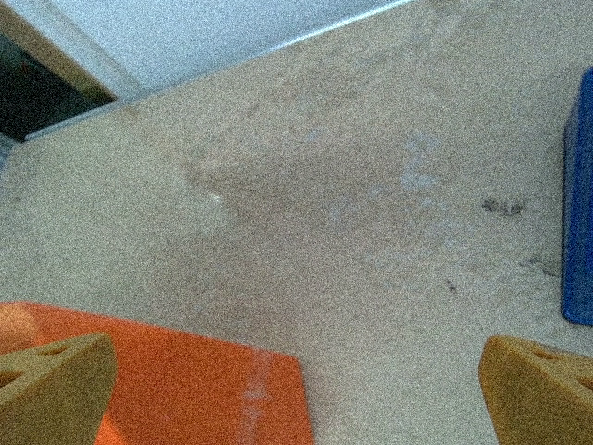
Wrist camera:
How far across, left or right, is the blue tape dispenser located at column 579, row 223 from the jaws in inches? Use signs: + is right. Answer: 6.7
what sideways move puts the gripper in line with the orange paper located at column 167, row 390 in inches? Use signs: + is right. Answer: -2.3
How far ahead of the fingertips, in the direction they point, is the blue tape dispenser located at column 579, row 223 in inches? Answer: 5.0
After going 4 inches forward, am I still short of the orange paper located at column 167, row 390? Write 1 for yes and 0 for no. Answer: 0
